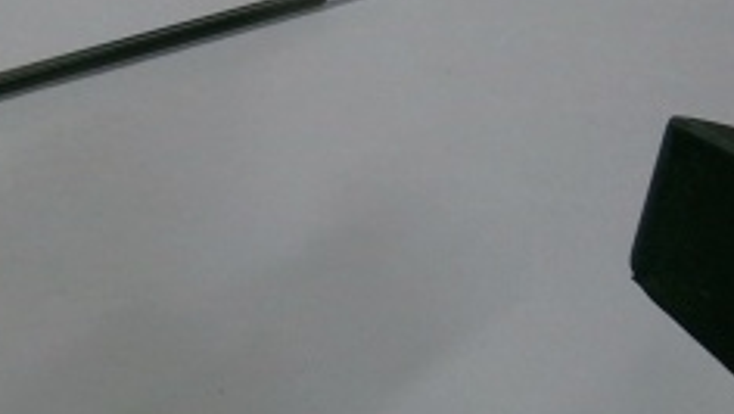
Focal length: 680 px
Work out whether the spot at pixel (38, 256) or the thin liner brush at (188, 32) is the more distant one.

thin liner brush at (188, 32)

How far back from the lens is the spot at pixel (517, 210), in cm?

19.7

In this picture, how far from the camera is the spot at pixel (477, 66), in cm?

22.2

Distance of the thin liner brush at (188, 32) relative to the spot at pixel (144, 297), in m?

0.087

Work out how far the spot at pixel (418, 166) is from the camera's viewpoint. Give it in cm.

19.7

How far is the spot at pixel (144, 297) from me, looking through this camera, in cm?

15.8

